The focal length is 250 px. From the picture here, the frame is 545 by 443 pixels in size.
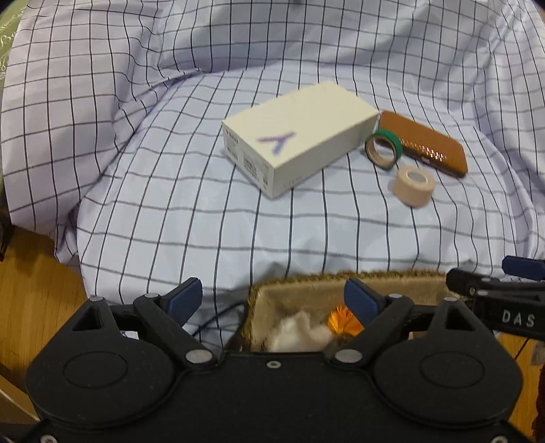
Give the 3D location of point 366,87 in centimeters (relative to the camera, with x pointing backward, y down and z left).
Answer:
(-40.1, -24.8, -16.7)

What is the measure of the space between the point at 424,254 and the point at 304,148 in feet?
0.55

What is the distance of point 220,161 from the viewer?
0.963 feet

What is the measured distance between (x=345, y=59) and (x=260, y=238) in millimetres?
390

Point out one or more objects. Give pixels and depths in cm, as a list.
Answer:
- basket (375,276): 22.8 cm

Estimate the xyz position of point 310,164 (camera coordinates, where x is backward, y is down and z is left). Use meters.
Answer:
(-0.265, -0.061, -0.038)

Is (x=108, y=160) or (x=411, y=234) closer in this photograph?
(x=411, y=234)

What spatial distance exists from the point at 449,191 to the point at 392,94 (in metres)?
0.23

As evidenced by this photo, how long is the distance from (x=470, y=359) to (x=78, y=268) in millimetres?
412

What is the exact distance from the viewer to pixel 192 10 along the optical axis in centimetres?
31.7

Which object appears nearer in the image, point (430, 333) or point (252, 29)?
point (430, 333)

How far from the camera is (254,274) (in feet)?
0.74

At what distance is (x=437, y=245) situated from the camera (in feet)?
0.79

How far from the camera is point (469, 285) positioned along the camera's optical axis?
133 mm

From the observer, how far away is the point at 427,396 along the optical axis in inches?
1.52

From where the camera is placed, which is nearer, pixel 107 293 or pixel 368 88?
pixel 107 293

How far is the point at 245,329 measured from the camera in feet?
0.67

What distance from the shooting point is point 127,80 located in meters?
0.31
